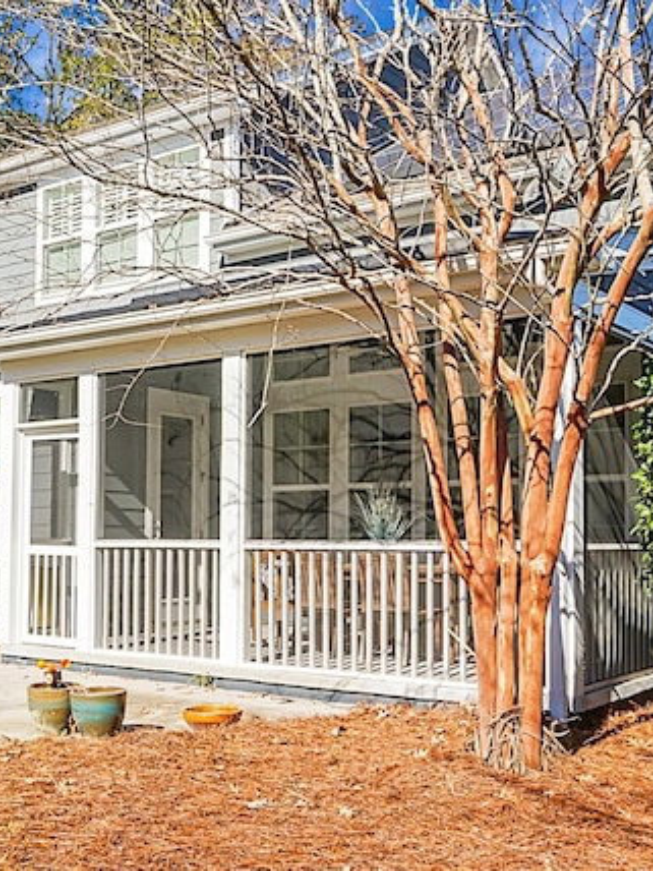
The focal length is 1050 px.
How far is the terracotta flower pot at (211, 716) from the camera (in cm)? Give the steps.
Edges: (182, 718), (242, 711)
Real span ~ 38.4 cm
Apparent span = sqrt((242 - 182)**2 + (718 - 711)**2) = 60 px
Depth = focal length * real span / apparent span = 1050 * 38.4 / 60 = 672.0 cm
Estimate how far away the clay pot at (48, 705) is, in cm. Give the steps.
Edges: (48, 682), (48, 733)
Real span ~ 31.5 cm
Apparent span = 733 - 682 = 51 px
Depth = focal length * real span / apparent span = 1050 * 31.5 / 51 = 648.5 cm
